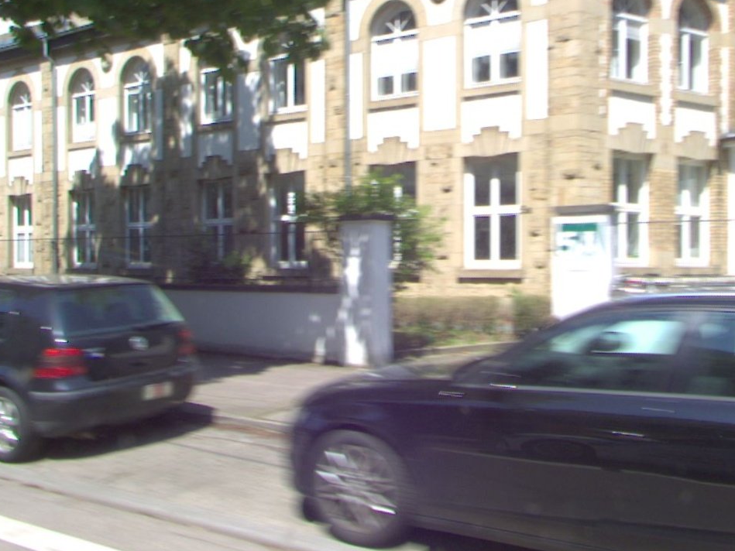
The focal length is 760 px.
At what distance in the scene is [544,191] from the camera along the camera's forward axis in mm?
14926

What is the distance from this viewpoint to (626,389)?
16.4 ft

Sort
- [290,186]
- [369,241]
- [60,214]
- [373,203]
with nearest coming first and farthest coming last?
[369,241], [373,203], [290,186], [60,214]

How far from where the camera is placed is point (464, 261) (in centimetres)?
1606

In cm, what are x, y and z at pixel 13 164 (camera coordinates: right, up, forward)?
(-1148, 348, 2526)

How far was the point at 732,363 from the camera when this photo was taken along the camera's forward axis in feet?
13.5

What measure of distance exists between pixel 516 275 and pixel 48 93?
53.7ft

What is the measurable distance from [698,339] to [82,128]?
907 inches

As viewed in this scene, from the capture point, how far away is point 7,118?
997 inches

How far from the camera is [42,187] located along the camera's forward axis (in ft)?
79.5

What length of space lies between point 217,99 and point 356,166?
21.8 ft

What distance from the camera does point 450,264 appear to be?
16170 mm

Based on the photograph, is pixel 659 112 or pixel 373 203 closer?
pixel 373 203

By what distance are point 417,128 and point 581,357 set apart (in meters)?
12.1

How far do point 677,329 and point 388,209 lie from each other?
7.61 meters

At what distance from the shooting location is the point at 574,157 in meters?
14.5

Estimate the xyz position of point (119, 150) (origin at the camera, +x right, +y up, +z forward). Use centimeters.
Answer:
(-709, 348, 2218)

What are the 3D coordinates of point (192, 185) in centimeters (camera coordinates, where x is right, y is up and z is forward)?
(-465, 232, 2051)

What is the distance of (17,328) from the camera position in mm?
6419

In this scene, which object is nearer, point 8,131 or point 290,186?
point 290,186

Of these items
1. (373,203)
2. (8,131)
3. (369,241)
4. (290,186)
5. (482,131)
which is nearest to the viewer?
(369,241)

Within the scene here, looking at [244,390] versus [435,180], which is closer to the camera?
[244,390]

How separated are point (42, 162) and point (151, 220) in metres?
4.83
